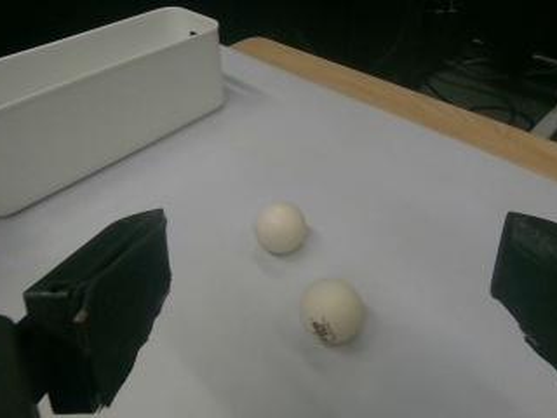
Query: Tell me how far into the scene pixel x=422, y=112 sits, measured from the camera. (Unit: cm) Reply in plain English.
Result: The depth is 46.0cm.
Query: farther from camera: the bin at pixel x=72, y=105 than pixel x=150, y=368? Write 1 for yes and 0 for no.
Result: 1
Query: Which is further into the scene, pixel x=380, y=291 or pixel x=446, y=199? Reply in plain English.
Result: Pixel x=446, y=199 is further away.
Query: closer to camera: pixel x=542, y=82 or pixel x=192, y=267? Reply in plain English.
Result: The closer one is pixel x=192, y=267.
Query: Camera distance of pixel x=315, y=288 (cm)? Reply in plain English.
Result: It's about 23.3cm away.
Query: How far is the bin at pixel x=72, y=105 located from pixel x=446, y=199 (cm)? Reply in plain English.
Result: Looks like 33.2cm.
